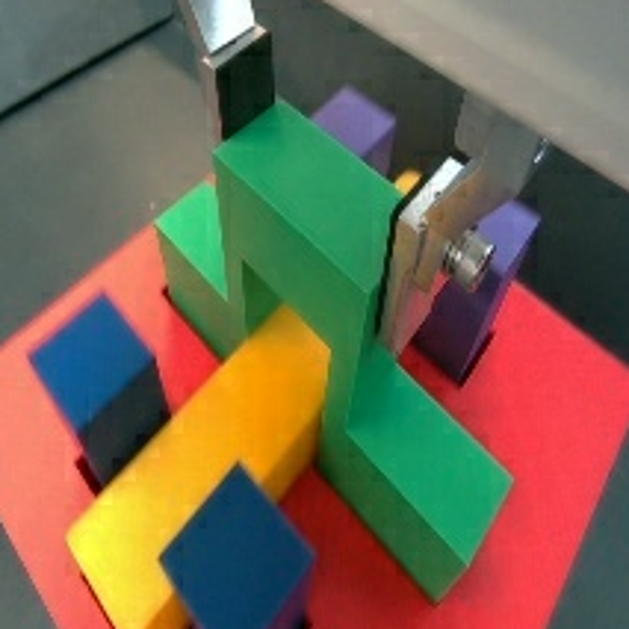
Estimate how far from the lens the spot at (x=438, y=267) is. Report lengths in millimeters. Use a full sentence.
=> In camera coordinates, the spot at (x=438, y=267) has a depth of 116 mm.
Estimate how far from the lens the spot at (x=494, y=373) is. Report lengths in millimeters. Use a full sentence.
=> In camera coordinates, the spot at (x=494, y=373) has a depth of 219 mm.
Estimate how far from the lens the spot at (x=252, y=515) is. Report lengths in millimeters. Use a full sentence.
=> In camera coordinates, the spot at (x=252, y=515) has a depth of 123 mm.
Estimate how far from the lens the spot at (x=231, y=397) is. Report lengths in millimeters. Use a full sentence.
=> In camera coordinates, the spot at (x=231, y=397) has a depth of 172 mm.
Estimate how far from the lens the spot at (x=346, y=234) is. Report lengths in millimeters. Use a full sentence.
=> In camera coordinates, the spot at (x=346, y=234) has a depth of 134 mm.
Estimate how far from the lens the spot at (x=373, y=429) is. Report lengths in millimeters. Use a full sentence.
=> In camera coordinates, the spot at (x=373, y=429) has a depth of 168 mm.
